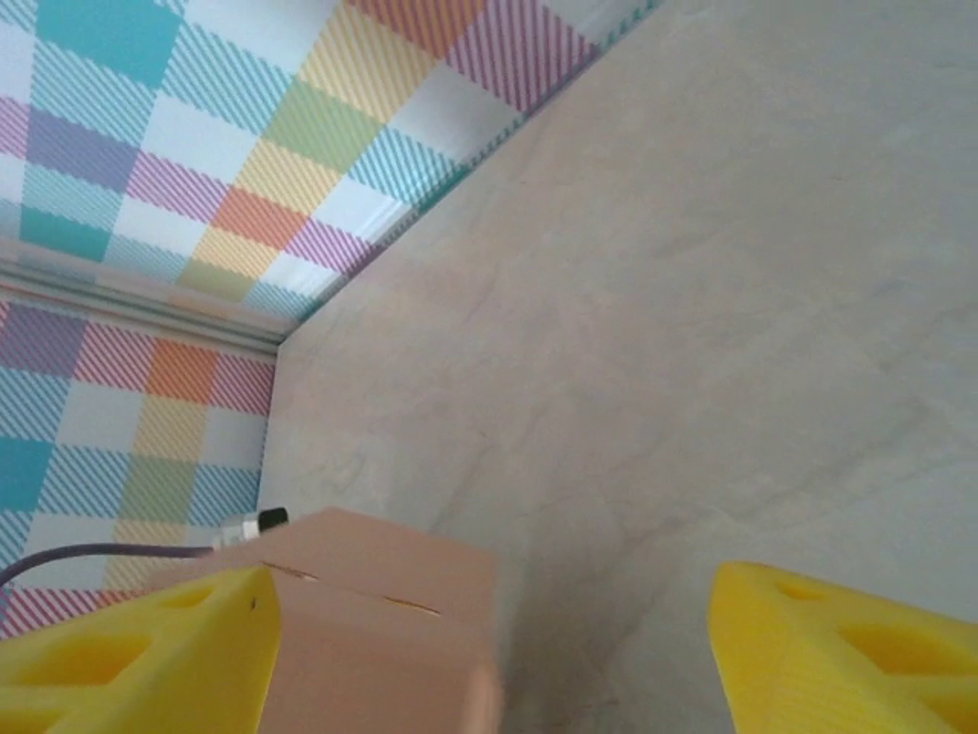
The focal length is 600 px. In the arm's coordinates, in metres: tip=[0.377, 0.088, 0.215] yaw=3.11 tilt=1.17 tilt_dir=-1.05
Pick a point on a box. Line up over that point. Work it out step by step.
Box: pixel (388, 649)
Where the gripper would land: (944, 623)
Gap right in the picture ≈ -0.087 m
Gap up in the picture ≈ -0.007 m
Picture right, in the arm's axes = (cos(yaw), sin(yaw)) = (cos(3.11), sin(3.11)) = (-1.000, 0.032)
Picture up, in the arm's axes = (-sin(yaw), cos(yaw)) = (-0.032, -1.000)
Move = gap right × picture right + gap up × picture up = -0.087 × (-1.000, 0.032) + (-0.007) × (-0.032, -1.000) = (0.087, 0.004) m
New position = tip + move = (0.377, 0.088) + (0.087, 0.004) = (0.464, 0.092) m
Distance to move = √(0.087² + 0.004²) = 0.087 m
Lined up before the move (within 0.02 m)? 0.087 ≥ 0.02, so no
